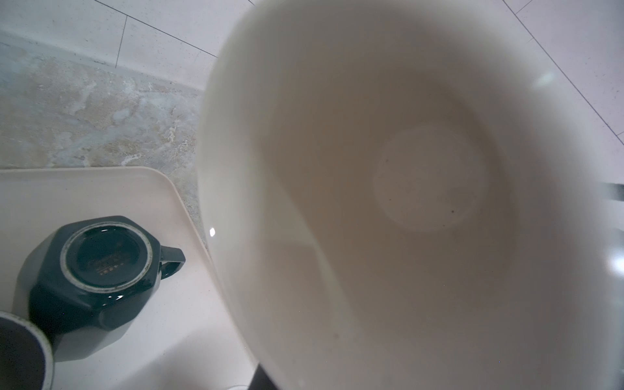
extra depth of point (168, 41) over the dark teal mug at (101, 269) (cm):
25.9
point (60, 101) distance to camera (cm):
27.5
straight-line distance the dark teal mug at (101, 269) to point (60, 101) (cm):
27.9
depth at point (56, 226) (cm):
21.2
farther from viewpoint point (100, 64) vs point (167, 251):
point (100, 64)
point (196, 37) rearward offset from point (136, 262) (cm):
26.5
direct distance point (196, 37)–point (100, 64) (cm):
16.2
